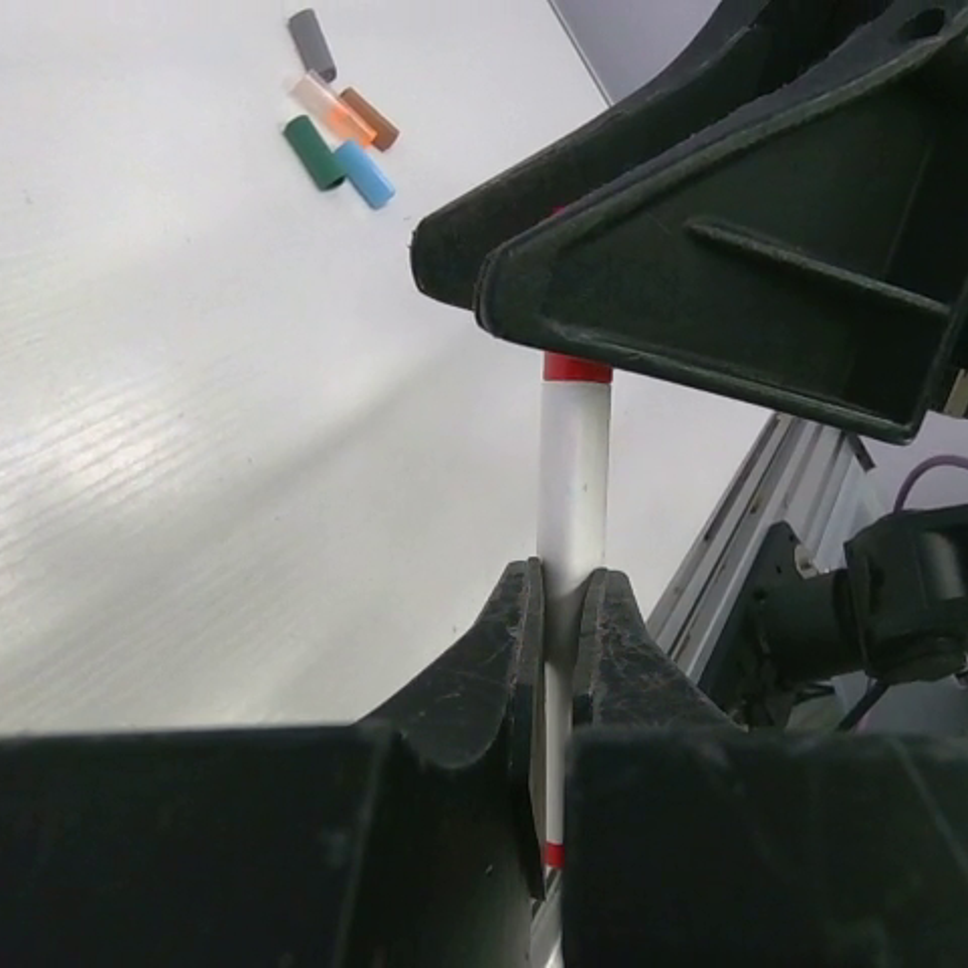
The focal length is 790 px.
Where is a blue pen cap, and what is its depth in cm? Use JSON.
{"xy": [366, 176], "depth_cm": 36.6}
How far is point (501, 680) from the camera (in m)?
0.090
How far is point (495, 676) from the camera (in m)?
0.091
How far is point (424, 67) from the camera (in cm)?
44.0
